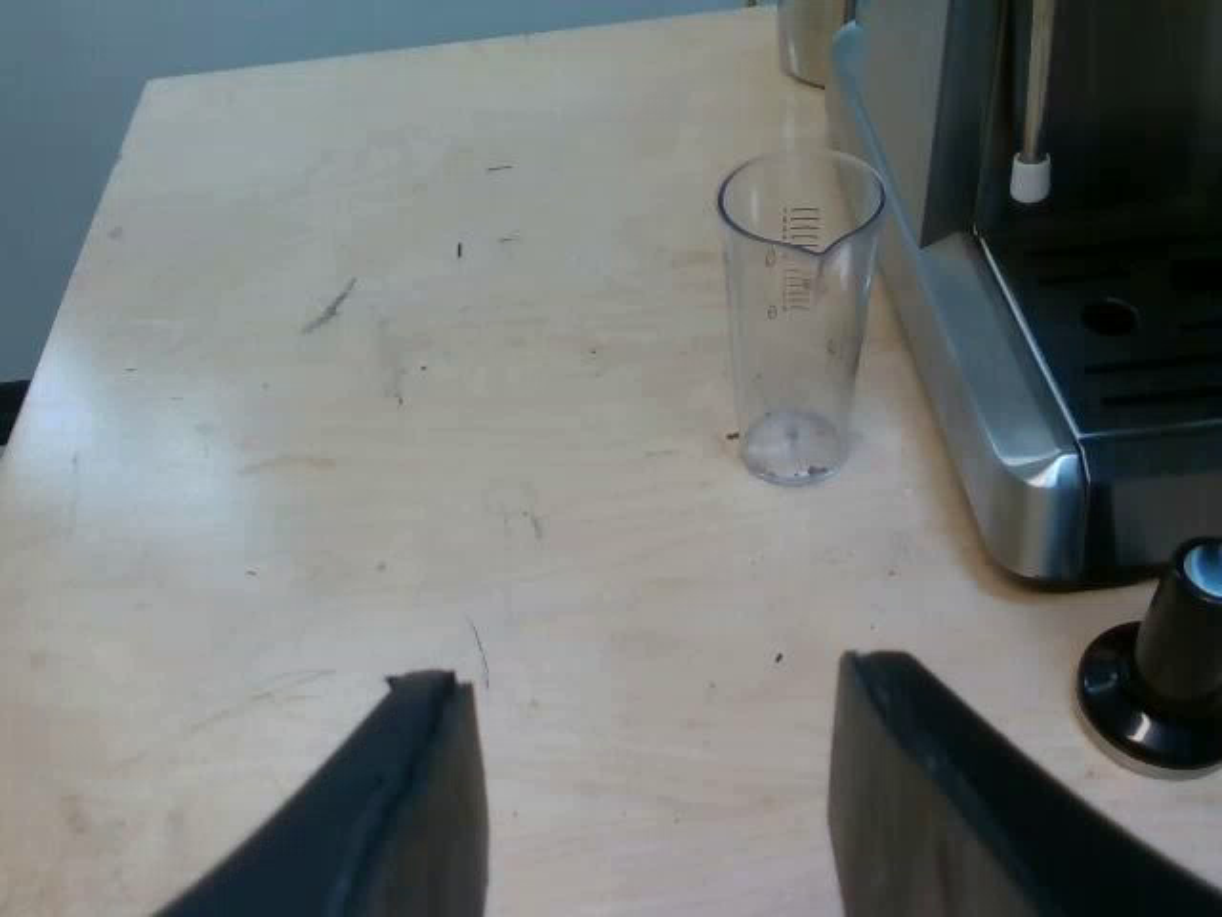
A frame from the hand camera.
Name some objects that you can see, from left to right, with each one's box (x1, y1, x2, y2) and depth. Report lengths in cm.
- clear plastic measuring cup: [718, 145, 886, 485], 39.2 cm
- silver espresso machine: [827, 0, 1222, 585], 41.5 cm
- black coffee tamper: [1077, 539, 1222, 778], 33.9 cm

